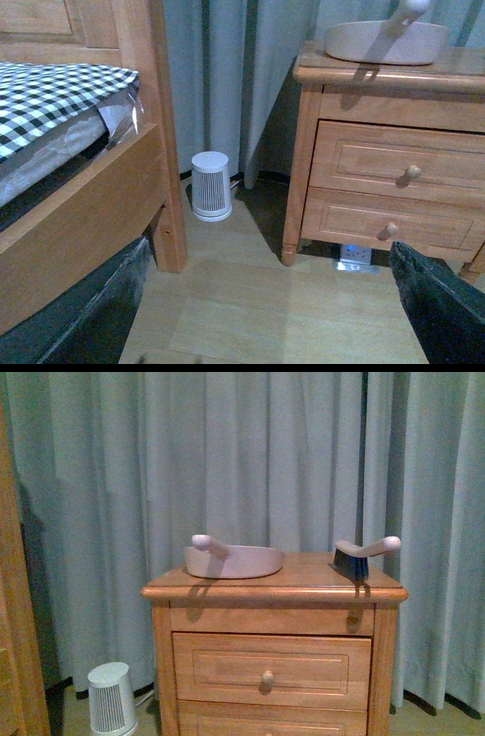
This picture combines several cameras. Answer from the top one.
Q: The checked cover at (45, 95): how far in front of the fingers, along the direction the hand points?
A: About 0.270 m along the axis.
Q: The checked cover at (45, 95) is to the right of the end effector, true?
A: no
